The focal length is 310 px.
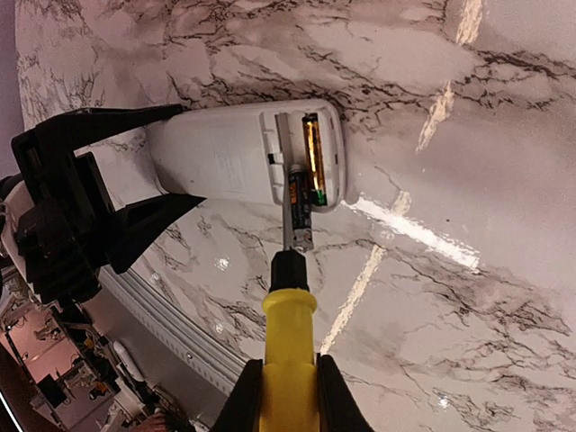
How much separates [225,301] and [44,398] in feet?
11.929

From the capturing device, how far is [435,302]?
14.9cm

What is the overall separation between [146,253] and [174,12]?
24.4 cm

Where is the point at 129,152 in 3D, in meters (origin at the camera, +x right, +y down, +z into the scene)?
(-0.136, -0.055, 0.252)

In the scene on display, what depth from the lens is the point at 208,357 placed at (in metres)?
0.347

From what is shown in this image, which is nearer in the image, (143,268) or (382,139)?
(382,139)

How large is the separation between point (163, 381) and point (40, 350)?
3.408 m

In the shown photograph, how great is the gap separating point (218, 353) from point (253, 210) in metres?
0.212

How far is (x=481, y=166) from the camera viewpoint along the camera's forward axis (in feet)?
0.363

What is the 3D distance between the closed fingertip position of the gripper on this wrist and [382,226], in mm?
86

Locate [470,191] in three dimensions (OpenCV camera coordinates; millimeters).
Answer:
(82, -10, 118)

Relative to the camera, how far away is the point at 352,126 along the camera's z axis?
137mm

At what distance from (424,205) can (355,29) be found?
0.278 ft

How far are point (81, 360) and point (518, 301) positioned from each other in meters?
3.435

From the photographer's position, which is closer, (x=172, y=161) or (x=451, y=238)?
(x=451, y=238)

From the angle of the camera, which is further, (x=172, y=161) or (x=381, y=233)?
(x=172, y=161)

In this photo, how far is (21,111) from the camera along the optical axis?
19.22 inches

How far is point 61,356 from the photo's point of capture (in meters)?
2.636

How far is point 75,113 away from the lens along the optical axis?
0.138 metres

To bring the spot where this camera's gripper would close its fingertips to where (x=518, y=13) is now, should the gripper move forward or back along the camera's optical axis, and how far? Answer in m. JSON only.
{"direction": "back", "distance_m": 0.018}

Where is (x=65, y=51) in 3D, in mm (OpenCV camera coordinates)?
(-246, -184, 261)

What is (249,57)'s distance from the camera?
149mm

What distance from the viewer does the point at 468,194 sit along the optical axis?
11.9 cm

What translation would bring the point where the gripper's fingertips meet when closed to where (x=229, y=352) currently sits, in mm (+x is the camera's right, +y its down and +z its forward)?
(-58, 97, 213)

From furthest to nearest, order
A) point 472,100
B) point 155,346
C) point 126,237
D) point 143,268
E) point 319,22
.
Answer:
point 155,346, point 143,268, point 126,237, point 319,22, point 472,100

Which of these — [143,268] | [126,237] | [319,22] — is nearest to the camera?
[319,22]

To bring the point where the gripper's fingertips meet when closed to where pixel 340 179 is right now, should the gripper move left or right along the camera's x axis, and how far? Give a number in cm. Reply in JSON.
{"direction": "right", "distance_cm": 2.6}
